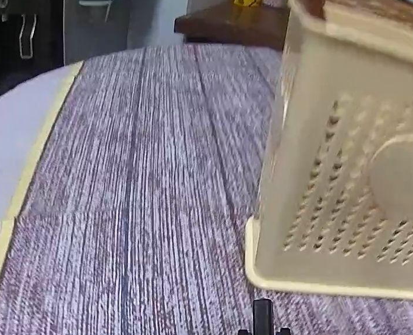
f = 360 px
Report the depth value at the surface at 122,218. ~24.5 centimeters
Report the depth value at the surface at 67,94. ~39.9 centimeters
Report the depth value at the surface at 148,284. ~20.4 centimeters
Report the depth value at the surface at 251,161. ~31.2 centimeters
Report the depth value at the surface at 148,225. ~24.2 centimeters
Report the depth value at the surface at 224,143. ~33.1 centimeters
